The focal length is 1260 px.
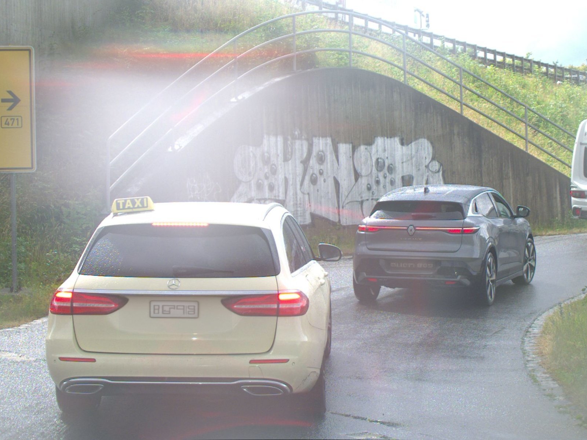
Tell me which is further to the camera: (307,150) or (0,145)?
(307,150)

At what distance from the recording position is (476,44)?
181ft

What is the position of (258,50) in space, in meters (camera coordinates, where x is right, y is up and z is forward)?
(-0.71, 3.50, 26.04)

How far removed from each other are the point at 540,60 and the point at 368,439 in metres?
57.0

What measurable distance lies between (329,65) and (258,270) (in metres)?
19.7

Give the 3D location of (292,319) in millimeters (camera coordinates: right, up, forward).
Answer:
(-6, -604, 7658)

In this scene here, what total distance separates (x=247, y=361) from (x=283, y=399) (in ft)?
1.04

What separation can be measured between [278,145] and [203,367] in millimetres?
17590

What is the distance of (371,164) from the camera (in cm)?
2713

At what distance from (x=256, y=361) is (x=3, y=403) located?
8.56ft

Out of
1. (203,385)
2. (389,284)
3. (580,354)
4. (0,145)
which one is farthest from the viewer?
(0,145)

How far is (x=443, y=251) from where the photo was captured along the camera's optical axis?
610 inches

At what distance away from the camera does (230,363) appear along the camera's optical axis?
7.60 m

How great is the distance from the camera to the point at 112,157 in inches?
869

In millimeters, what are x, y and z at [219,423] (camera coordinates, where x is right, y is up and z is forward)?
(-474, -1290, 8019)

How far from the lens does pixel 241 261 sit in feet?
25.3

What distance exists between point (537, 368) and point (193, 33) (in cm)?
1794

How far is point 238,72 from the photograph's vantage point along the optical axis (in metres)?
25.9

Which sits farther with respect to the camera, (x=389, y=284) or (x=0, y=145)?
(x=0, y=145)

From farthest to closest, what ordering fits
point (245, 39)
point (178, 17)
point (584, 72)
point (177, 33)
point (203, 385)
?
point (584, 72) → point (178, 17) → point (177, 33) → point (245, 39) → point (203, 385)

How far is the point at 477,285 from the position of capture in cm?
1541

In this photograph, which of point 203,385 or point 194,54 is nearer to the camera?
point 203,385

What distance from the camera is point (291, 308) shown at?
7690mm
